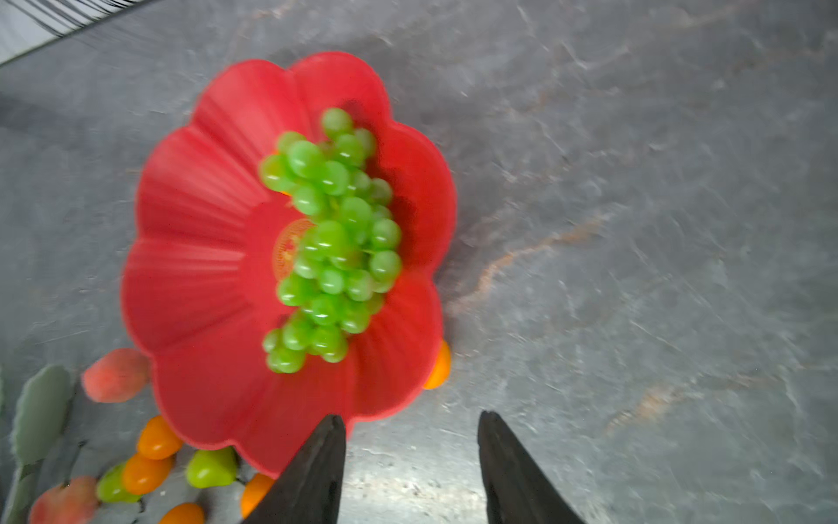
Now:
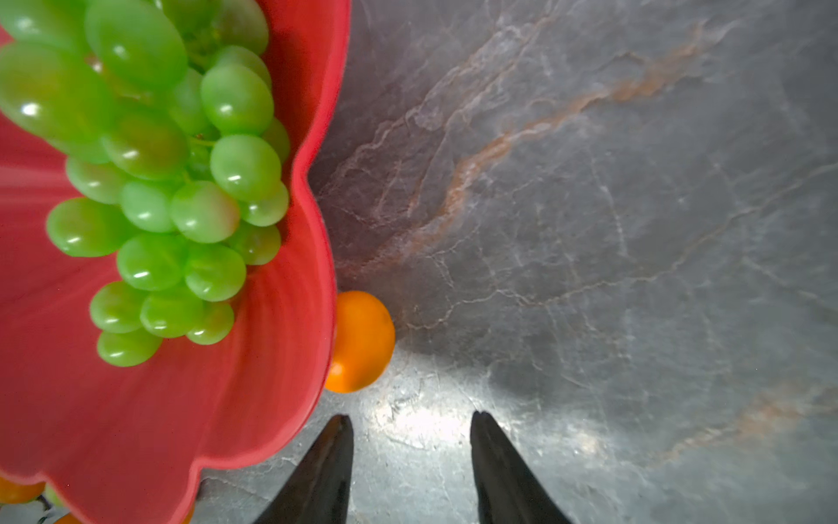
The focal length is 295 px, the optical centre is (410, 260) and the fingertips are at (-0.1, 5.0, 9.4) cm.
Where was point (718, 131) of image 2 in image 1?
[610, 259]
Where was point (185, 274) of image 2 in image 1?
[341, 317]
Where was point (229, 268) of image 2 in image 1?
[362, 315]
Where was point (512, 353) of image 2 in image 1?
[518, 371]
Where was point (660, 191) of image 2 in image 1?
[588, 285]
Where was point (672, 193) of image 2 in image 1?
[593, 286]
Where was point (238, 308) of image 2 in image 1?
[352, 341]
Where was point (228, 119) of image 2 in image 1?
[382, 243]
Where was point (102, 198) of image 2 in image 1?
[307, 275]
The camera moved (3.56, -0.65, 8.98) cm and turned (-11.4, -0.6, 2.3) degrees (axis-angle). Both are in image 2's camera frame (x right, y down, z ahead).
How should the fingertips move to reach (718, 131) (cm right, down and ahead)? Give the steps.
Match in image 1: (610, 259)
Lens distortion: small
Corrected for the turn = (610, 259) rotated by (11.4, 0.6, -2.3) degrees = (618, 191)
Disparity in x = 618 − 718 = -100 px
Pixels from centre = 618 − 410 = 208 px
Depth = (focal length × move right − pixels from centre × move ahead) / disparity = (295 × 3.56 − 208 × 8.98) / (-100) = (1050.2 − 1867.84) / (-100) = -817.64 / (-100) = 8.2 cm
Right of the camera ≈ 8.6 cm
Down from the camera ≈ -3.4 cm
From the fingertips = (right, down, depth) − fingertips = (8.6, -3.4, 8.2) − (-0.1, 5.0, 9.4) = (8.7, -8.4, -1.2) cm
Between the fingers? no
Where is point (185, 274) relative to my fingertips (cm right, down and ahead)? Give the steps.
Match in image 1: (341, 317)
Lens distortion: small
Corrected for the turn = (341, 317) rotated by (11.4, 0.6, -2.3) degrees = (347, 260)
Disparity in x = 347 − 185 = 162 px
Pixels from centre = 347 − 410 = -63 px
Depth = (focal length × move right − pixels from centre × move ahead) / disparity = (295 × 3.56 − (-63) × 8.98) / 162 = (1050.2 − (-565.74)) / 162 = 1615.94 / 162 = 10.0 cm
Right of the camera = (x − centre x) × depth / focal length = (185 − 410) × 10.0 / 295 = -7.6 cm
Down from the camera = (y − centre y) × depth / focal length = (274 − 260) × 10.0 / 295 = 0.5 cm
From the fingertips = (right, down, depth) − fingertips = (-7.6, 0.5, 10.0) − (-0.1, 5.0, 9.4) = (-7.5, -4.5, 0.6) cm
Between the fingers? no
